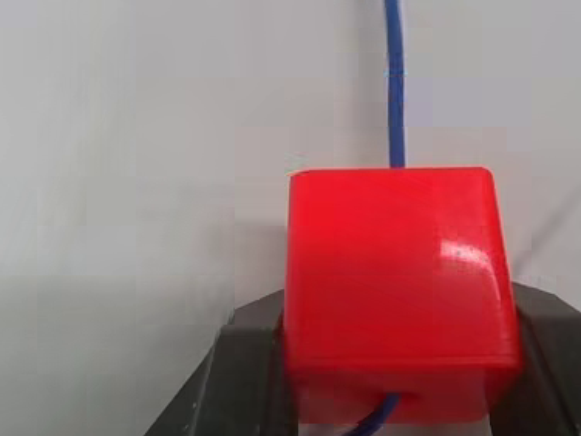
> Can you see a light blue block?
No.
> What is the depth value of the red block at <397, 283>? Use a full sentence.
The red block at <397, 283> has a depth from the camera of 3.1 in.
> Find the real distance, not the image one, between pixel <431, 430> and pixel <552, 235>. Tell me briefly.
Straight-line distance, pixel <431, 430> to pixel <552, 235>: 1.7 in.
